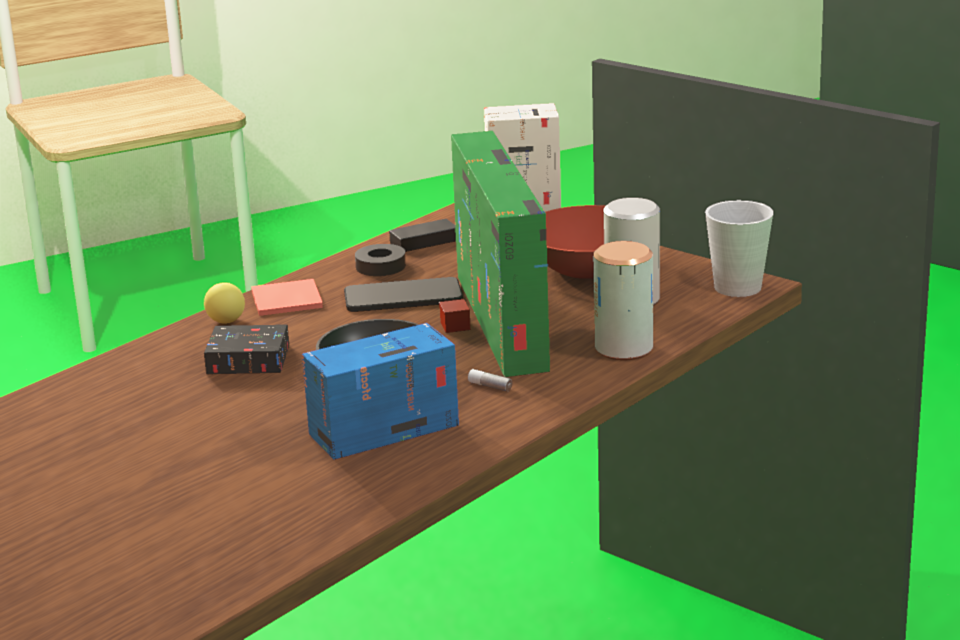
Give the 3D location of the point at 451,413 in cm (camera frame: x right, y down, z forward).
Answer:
(-3.0, 9.8, 189.1)

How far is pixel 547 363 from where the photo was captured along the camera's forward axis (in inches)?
79.00

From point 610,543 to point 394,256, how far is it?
3.039ft

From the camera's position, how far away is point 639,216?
2.110 m

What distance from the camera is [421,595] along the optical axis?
2.948 m

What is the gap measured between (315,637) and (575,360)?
1.003 meters

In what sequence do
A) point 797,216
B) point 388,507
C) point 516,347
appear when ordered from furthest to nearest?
point 797,216 → point 516,347 → point 388,507

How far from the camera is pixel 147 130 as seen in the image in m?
3.796

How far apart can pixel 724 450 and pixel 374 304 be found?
0.821 m

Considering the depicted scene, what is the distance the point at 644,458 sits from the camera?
291.3 cm

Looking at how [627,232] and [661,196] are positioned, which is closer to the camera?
[627,232]

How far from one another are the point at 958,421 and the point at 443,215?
139.4 centimetres

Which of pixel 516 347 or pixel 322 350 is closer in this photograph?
pixel 322 350

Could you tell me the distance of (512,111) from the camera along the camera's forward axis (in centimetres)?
235.3

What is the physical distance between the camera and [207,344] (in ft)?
6.731

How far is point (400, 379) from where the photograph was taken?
1.846 m

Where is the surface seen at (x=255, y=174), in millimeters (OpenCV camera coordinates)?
(-575, -373, 4598)
